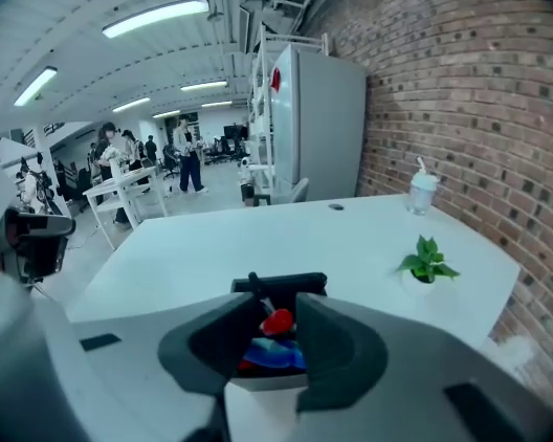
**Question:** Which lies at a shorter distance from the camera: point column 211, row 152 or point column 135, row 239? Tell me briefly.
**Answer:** Point column 135, row 239 is closer.

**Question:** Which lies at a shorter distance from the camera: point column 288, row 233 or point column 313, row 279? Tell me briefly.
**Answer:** Point column 313, row 279 is closer.

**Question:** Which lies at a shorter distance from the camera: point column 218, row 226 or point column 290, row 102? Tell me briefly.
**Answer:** Point column 218, row 226 is closer.

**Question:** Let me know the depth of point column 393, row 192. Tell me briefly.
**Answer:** It's about 871mm away.

